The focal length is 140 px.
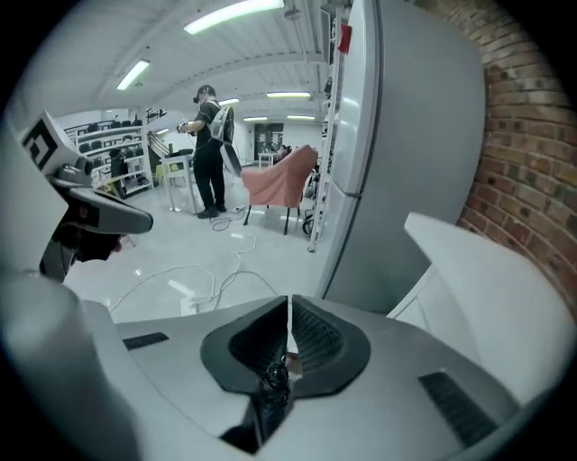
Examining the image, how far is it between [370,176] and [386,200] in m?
0.101

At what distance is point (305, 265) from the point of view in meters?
1.095

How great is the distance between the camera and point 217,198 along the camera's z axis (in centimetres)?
175.7

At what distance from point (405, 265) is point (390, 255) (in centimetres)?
12.3

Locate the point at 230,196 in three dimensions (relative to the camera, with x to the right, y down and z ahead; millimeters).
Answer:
(-1128, -619, 2425)

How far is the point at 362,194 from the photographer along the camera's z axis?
0.395 metres

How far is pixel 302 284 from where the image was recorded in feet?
3.046

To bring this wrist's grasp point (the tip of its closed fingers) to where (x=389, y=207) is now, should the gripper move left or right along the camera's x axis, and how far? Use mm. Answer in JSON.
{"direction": "right", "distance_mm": 346}

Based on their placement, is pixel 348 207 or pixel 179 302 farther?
pixel 179 302

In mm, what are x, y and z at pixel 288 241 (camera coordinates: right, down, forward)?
(-17, 127, 1359)

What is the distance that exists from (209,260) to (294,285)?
72.1 cm

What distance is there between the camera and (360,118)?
30.7 cm

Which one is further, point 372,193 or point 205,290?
point 205,290

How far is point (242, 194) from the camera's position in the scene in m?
2.631

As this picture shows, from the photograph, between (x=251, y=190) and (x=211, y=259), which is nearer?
(x=211, y=259)

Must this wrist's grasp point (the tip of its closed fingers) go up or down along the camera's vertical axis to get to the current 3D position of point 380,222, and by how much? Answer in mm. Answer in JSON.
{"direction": "up", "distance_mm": 76}

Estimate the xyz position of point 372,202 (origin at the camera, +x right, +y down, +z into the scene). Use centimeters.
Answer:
(27.2, -8.9, 40.0)

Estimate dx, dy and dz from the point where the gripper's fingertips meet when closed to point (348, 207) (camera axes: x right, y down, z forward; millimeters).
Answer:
(201, -125, 318)

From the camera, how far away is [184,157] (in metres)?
1.322

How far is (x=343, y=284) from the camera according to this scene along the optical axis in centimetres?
61.1

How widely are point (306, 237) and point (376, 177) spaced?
43.90 inches

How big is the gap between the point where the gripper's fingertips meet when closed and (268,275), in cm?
92.0

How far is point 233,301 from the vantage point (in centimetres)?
75.3

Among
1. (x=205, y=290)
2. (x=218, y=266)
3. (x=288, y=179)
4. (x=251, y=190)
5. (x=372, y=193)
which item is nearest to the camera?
(x=372, y=193)

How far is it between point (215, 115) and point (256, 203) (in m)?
1.149

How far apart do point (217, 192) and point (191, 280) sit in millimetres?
1281

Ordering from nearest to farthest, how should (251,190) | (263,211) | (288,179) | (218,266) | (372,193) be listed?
(372,193)
(218,266)
(288,179)
(251,190)
(263,211)
